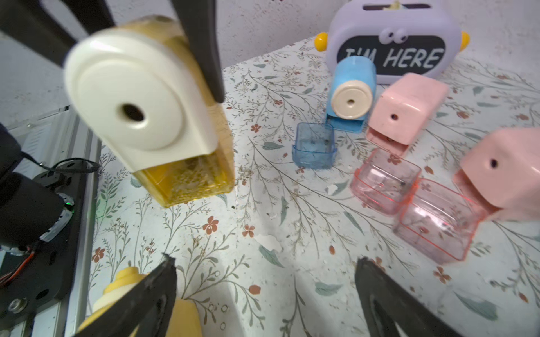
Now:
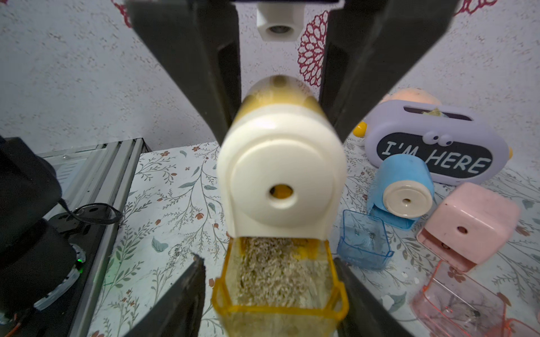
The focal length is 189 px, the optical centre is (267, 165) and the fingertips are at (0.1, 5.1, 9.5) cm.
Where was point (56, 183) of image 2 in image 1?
[11, 138]
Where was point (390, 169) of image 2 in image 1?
[338, 74]
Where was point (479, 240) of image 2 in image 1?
[407, 123]
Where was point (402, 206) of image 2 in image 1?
[348, 108]
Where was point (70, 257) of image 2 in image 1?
[58, 201]
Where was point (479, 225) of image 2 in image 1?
[406, 108]
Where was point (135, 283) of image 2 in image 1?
[122, 212]
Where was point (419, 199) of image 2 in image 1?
[360, 97]
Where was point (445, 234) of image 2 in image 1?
[383, 125]
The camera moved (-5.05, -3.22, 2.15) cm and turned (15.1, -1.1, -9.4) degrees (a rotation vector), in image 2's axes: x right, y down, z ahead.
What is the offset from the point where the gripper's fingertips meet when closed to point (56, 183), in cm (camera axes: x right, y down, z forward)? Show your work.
Match in image 1: (11, 138)
Lens distortion: small, but non-square pixels can throw off triangulation
Depth by eye: about 17.8 cm
Right of the camera = (x - centre x) * depth / focal length = (56 - 267) * 17.8 / 189 = -19.9 cm
Down from the camera = (y - centre y) * depth / focal length = (183 - 165) * 17.8 / 189 = 1.7 cm
From the fingertips = (right, down, depth) - fingertips = (-19.9, 1.7, 17.8) - (0.1, 5.1, 9.5) = (-20.0, -3.4, 8.3) cm
Between the fingers? no
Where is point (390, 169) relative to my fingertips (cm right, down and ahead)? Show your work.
Match in image 1: (338, 74)
Lens distortion: small
Corrected for the turn = (338, 74) rotated by (-15.1, 1.1, 9.4) degrees = (346, 141)
Shift in x = 346 - 390 = -44 px
Pixels from centre = 346 - 267 = 79 px
Depth = (focal length * move right - pixels from centre * move ahead) / shift = (189 * (-5.05) - 79 * 2.15) / (-44) = (-954.45 - 169.85) / (-44) = -1124.3 / (-44) = 25.6 cm
Right of the camera = (x - centre x) * depth / focal length = (390 - 267) * 25.6 / 189 = 16.7 cm
Down from the camera = (y - centre y) * depth / focal length = (169 - 165) * 25.6 / 189 = 0.5 cm
From the fingertips = (right, down, depth) - fingertips = (16.7, 0.5, 25.6) - (0.1, 5.1, 9.5) = (16.6, -4.6, 16.1) cm
Between the fingers? no
